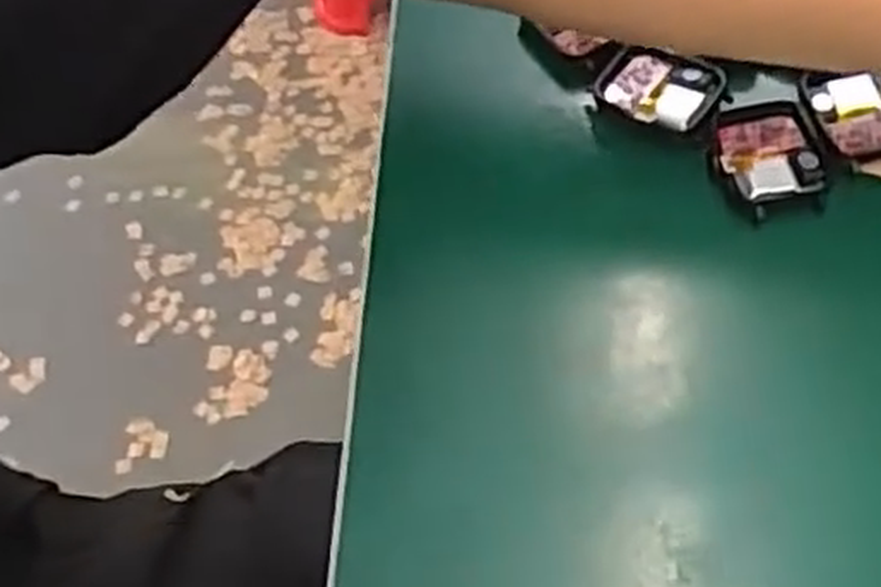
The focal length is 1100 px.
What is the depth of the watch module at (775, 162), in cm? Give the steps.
Edges: (759, 103), (759, 223)
Real size ≈ 4.3 cm
Size in the image = 223 - 103 = 120 px
Distance = focal length × real size / size in the image = 1100 × 4.3 / 120 = 39.4 cm
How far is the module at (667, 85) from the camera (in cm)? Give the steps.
Edges: (601, 72), (718, 105)
Real size ≈ 4.6 cm
Size in the image = √((718 - 601)² + (105 - 72)²) = 122 px
Distance = focal length × real size / size in the image = 1100 × 4.6 / 122 = 41.5 cm
